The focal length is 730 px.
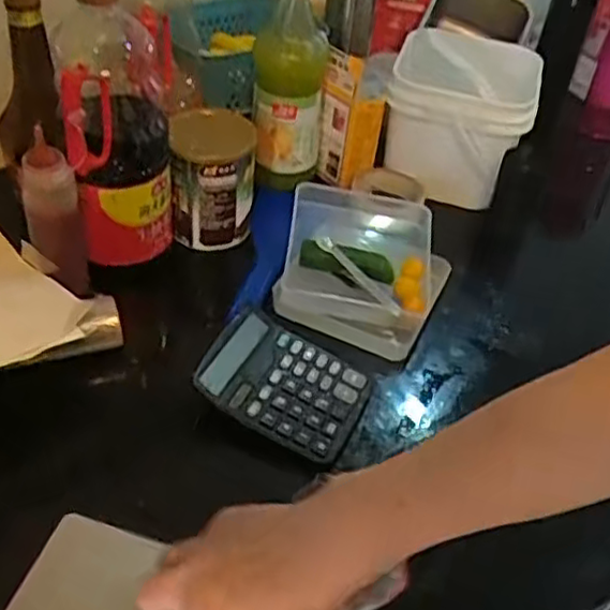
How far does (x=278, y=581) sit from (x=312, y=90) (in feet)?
2.083

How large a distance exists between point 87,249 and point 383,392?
324 mm

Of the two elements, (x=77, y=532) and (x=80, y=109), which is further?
(x=80, y=109)

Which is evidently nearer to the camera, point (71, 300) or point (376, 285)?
point (71, 300)

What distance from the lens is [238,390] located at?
647mm

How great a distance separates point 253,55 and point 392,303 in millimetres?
341

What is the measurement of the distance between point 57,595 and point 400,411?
0.346 m

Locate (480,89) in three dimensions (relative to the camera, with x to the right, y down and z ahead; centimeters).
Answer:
(20.5, -25.1, 85.9)

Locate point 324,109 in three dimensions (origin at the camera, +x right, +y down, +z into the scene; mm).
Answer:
(23, -236, 891)

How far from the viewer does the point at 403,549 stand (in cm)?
37.3

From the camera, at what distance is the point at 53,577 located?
0.459 meters

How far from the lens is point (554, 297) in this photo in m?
1.096

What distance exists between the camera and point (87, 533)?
492 mm

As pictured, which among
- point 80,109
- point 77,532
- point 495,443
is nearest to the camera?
point 495,443

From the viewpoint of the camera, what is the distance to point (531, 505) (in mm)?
388

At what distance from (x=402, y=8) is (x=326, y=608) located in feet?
3.274

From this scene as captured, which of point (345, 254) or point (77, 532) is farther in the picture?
point (345, 254)

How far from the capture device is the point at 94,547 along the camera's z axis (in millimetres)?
491

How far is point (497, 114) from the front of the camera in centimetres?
84.9

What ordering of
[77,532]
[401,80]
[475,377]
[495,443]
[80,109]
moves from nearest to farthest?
[495,443]
[77,532]
[80,109]
[475,377]
[401,80]

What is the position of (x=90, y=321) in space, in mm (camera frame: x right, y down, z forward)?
(-193, 15, 653)

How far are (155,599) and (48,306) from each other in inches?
14.21

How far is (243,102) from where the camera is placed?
3.032ft
